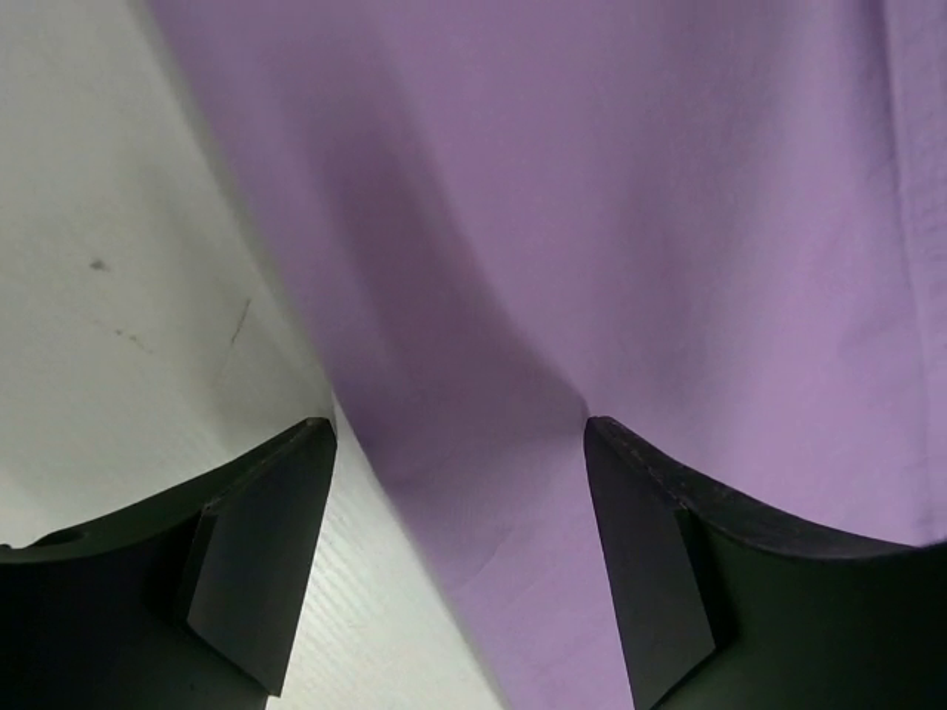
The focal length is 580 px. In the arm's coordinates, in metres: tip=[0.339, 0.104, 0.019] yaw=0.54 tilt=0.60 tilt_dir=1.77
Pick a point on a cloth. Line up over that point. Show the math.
Cloth: at (622, 252)
Going straight down, the gripper lands at: (451, 418)
Gap right in the image ≈ 0.045 m
Gap up in the image ≈ 0.042 m
Image right, in the arm's axes = (cos(yaw), sin(yaw)) = (cos(0.54), sin(0.54)) = (0.858, 0.514)
Image up, in the arm's axes = (-sin(yaw), cos(yaw)) = (-0.514, 0.858)
Move = gap right × image right + gap up × image up = 0.045 × (0.858, 0.514) + 0.042 × (-0.514, 0.858) = (0.017, 0.059) m
Goal = tip + move = (0.339, 0.104) + (0.017, 0.059) = (0.356, 0.163) m
Length of the move = √(0.017² + 0.059²) = 0.061 m
Lined up before moving (within 0.02 m)? 0.061 ≥ 0.02, so no
